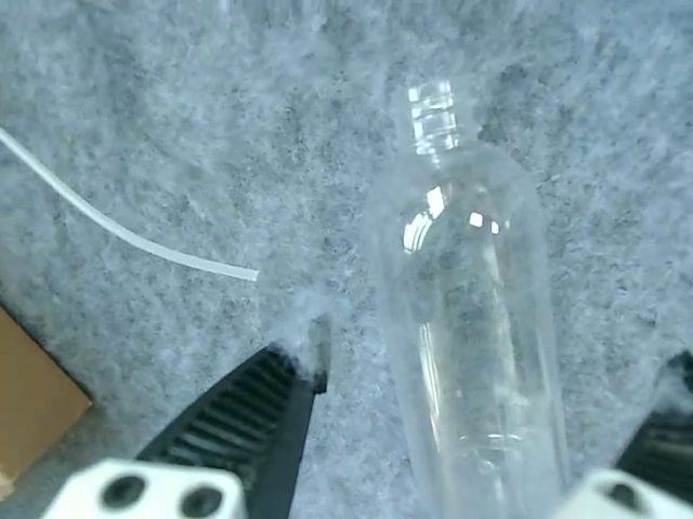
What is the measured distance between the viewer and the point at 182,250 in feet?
0.506

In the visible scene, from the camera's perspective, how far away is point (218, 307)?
0.524 feet

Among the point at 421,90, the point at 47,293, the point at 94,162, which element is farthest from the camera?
the point at 47,293

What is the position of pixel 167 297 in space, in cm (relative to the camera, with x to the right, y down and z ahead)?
(-5.9, 1.3, 16.2)

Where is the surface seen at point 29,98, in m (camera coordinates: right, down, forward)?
(-0.094, -0.047, 0.145)

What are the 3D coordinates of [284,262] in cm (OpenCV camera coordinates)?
(-1.9, 0.1, 14.9)

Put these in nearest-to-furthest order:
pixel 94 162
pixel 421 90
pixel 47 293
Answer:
pixel 421 90 < pixel 94 162 < pixel 47 293

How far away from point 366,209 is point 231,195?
0.133ft

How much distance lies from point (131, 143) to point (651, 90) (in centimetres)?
13.8

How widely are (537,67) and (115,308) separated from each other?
0.149 metres

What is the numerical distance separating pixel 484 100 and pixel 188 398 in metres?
0.139

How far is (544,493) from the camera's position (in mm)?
155

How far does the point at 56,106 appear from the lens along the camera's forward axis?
0.144 m

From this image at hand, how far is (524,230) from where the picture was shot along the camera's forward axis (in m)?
0.133

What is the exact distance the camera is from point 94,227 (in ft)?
0.516

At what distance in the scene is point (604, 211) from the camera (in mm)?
126

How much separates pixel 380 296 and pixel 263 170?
51mm

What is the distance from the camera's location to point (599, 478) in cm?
7.2

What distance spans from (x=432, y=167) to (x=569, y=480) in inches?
4.27

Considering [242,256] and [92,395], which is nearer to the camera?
[242,256]

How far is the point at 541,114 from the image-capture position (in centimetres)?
12.1

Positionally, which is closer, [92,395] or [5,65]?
[5,65]

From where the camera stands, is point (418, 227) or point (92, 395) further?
point (92, 395)
